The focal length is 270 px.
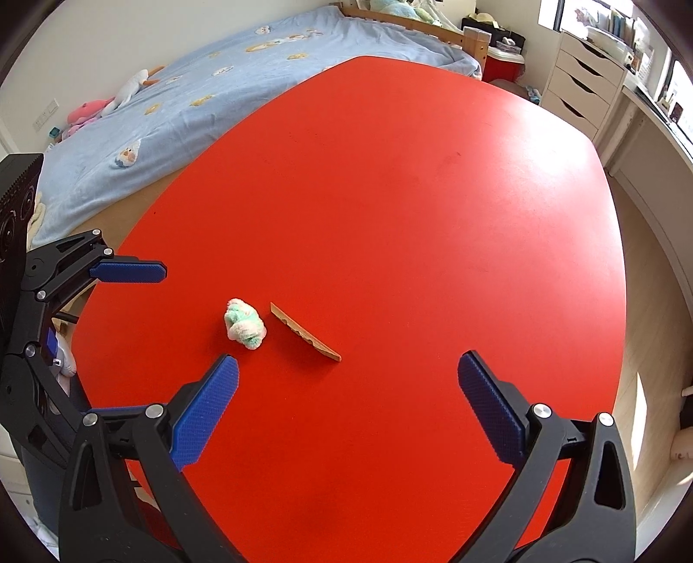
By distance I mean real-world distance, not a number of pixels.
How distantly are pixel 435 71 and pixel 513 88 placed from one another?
151.8 cm

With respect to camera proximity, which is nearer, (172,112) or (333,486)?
(333,486)

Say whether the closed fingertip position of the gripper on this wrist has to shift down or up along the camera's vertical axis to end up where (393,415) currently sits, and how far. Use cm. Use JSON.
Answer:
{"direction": "down", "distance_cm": 4.8}

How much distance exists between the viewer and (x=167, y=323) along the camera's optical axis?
0.610 ft

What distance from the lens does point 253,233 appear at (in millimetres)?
219

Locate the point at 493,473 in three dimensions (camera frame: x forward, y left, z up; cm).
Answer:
(12.3, -9.9, -13.0)

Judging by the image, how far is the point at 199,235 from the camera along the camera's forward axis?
22.4 centimetres

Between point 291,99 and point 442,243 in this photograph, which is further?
point 291,99

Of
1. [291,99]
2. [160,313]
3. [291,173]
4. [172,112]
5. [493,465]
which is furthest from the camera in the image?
[172,112]

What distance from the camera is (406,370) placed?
163 millimetres

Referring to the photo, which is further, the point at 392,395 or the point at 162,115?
the point at 162,115

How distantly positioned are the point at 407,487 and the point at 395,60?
64.8 centimetres

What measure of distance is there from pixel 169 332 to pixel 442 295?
0.714ft

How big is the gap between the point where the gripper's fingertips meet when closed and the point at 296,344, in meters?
0.058

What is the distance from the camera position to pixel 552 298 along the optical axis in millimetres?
173

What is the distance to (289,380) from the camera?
0.164 metres

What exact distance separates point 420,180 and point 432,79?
292 mm

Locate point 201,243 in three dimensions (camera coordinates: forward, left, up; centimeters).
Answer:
(21.9, 13.4, 3.4)

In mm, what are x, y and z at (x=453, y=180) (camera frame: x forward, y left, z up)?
(234, -105, 98)

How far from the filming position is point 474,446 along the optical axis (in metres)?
0.135

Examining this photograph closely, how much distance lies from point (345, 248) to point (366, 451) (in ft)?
0.480

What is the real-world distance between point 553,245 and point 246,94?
2.054 feet

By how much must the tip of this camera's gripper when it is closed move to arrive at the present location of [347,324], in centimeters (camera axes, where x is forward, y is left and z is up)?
(5.0, 0.0, 0.7)

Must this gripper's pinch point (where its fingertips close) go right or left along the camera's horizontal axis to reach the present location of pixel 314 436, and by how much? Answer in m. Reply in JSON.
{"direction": "left", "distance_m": 0.021}

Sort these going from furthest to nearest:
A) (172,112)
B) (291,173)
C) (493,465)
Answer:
(172,112)
(291,173)
(493,465)

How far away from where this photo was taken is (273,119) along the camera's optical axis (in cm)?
30.6

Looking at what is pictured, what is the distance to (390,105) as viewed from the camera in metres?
0.305
